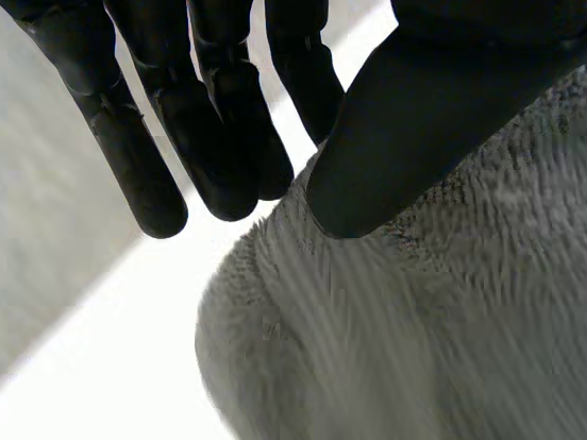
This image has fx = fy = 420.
> Which one is closer up, pixel column 140, row 285 or pixel column 272, row 94? Use a full sentence.
Measured from the camera, the closer of pixel column 140, row 285 and pixel column 272, row 94 is pixel column 140, row 285.
> In this picture, how far from the camera is pixel column 184, row 311? Use a full sentence.
The camera is separated from pixel column 184, row 311 by 37.1 centimeters.
> Pixel column 1, row 225 vs pixel column 378, row 11: is the first one farther from the camera?
no
> Which one's nearer, pixel column 119, row 284 or pixel column 253, row 50? Use a full sentence.
Checking pixel column 119, row 284 against pixel column 253, row 50, the one with less depth is pixel column 119, row 284.
> If you measured straight from pixel column 253, row 50 to pixel column 1, row 225 with a ruler, what would you get? Use a full sentence.
The distance separating pixel column 253, row 50 and pixel column 1, row 225 is roughly 45.4 centimeters.
